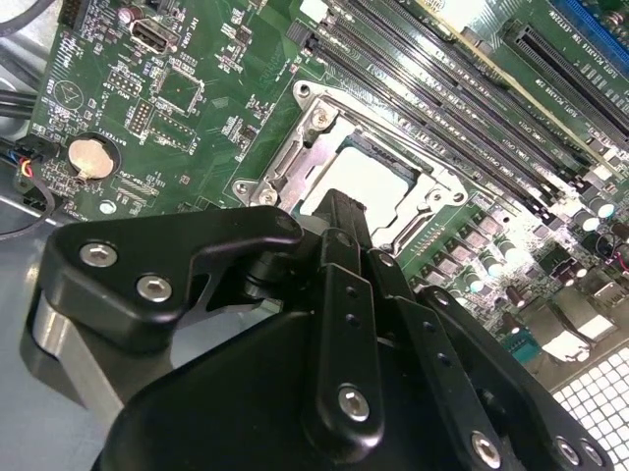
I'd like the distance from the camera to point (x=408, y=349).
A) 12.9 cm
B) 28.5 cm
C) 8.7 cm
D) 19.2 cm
C)
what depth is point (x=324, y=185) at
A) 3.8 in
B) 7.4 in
B)
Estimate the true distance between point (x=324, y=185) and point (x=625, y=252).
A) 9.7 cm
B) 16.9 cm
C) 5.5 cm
B)
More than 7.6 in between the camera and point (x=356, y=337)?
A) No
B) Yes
A)
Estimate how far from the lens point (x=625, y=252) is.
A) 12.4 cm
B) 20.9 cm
B)
